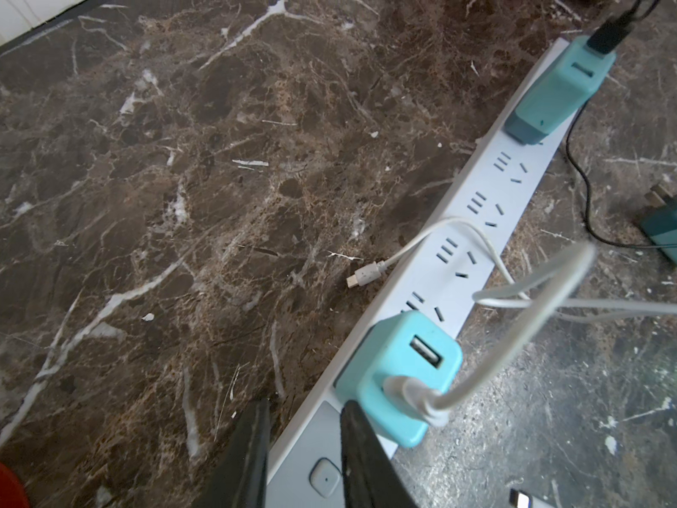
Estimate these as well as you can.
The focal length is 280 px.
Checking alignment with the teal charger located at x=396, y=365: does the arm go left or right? For the teal charger located at x=396, y=365, it's right.
